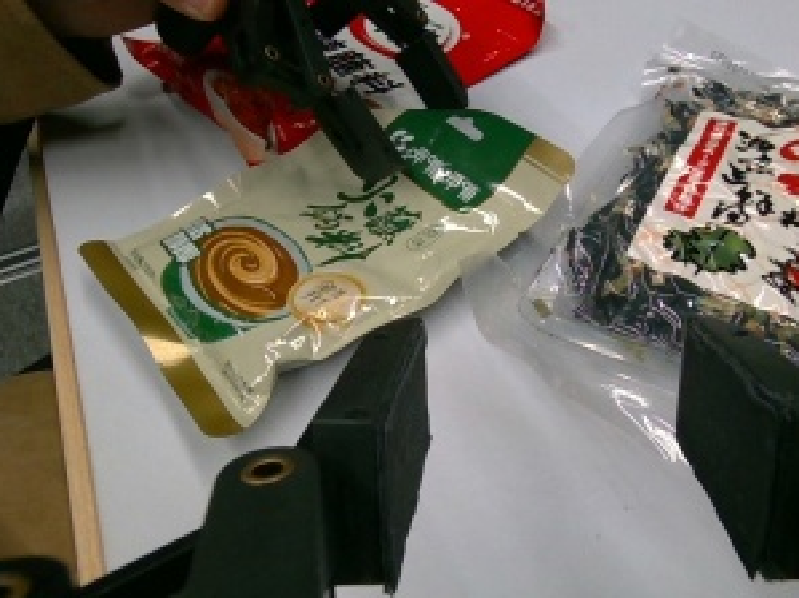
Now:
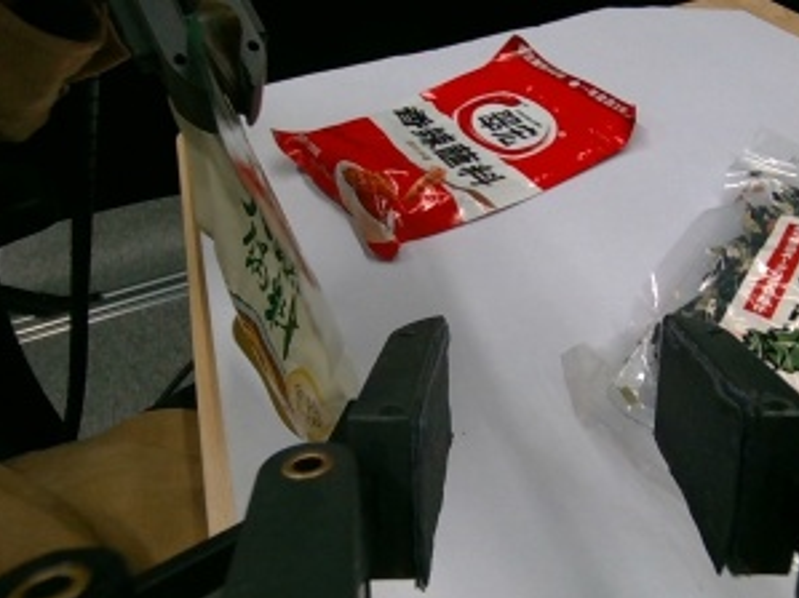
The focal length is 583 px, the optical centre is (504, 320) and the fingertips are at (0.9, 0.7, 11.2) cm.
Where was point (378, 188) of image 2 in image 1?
[253, 98]
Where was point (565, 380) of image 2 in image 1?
[468, 294]
